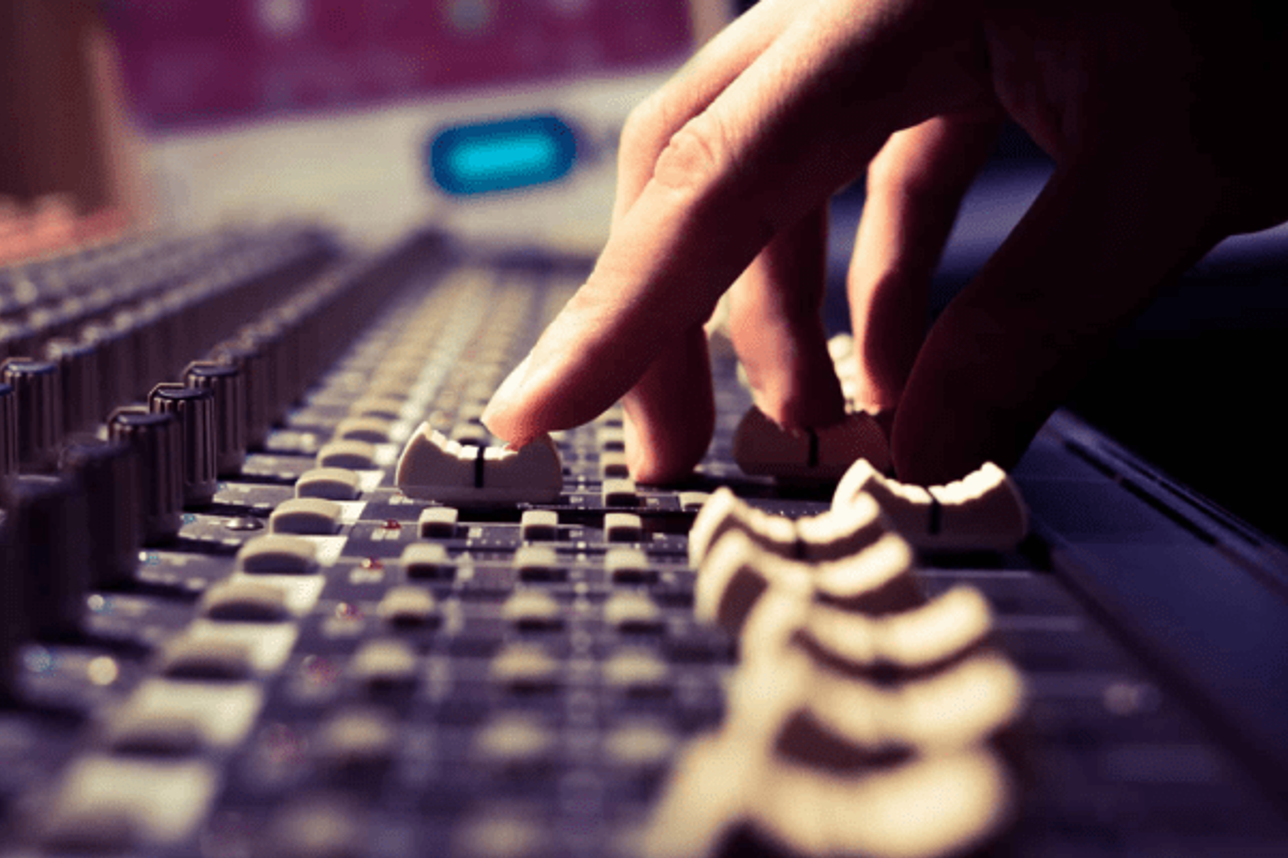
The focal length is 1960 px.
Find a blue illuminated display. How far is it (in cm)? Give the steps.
Location: (501, 155)
Edges: (431, 165), (574, 144)
Size in pixels = sqrt((574 - 431)^2 + (165 - 144)^2) = 145 px
Real size ≈ 5.6 cm
Distance = focal length * real size / size in pixels = 1960 * 5.6 / 145 = 75.7 cm
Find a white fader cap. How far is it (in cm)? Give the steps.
Location: (478, 471)
Edges: (396, 465), (561, 476)
Size in pixels = sqrt((561 - 396)^2 + (476 - 465)^2) = 165 px
Real size ≈ 2.2 cm
Distance = focal length * real size / size in pixels = 1960 * 2.2 / 165 = 26.1 cm
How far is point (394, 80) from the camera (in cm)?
101.1
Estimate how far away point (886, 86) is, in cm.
28.0
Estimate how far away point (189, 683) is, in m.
0.19
